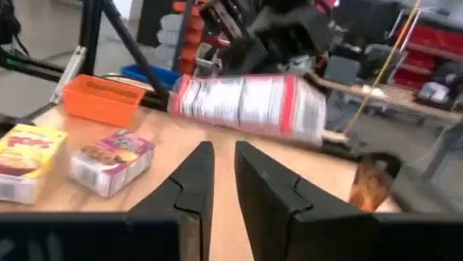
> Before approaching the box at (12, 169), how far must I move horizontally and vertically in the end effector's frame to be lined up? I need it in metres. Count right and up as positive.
-0.227, -0.139
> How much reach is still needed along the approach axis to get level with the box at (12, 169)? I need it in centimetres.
19.5
